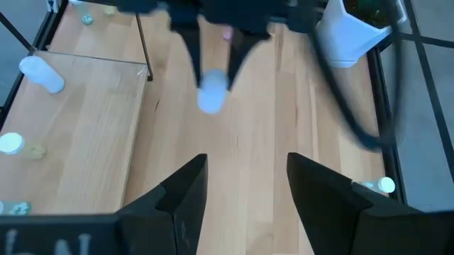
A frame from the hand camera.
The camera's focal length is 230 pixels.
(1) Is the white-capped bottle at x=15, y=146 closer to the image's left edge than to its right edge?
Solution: yes
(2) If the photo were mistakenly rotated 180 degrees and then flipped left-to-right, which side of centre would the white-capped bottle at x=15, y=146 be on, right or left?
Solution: left
